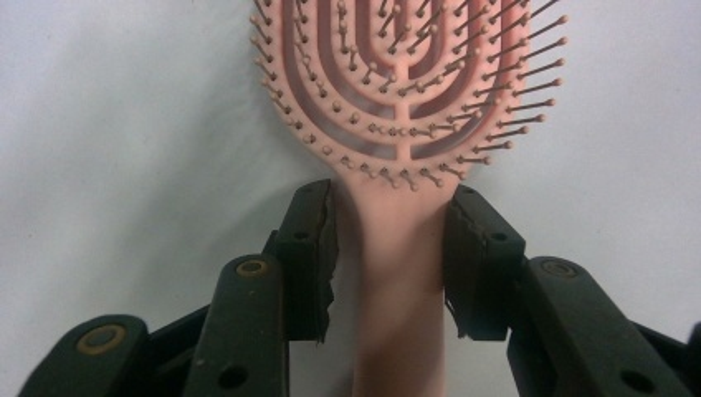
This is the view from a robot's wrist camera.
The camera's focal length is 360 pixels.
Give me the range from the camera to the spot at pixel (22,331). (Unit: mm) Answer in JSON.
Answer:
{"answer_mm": 113}
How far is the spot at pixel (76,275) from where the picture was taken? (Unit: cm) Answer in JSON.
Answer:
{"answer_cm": 11.0}
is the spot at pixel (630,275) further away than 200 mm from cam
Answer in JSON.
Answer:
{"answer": false}
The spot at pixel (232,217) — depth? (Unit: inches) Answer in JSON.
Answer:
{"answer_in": 4.3}
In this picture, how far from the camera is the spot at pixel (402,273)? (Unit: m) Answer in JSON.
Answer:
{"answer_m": 0.089}
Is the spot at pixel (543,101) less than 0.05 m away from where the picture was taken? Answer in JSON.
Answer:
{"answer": false}
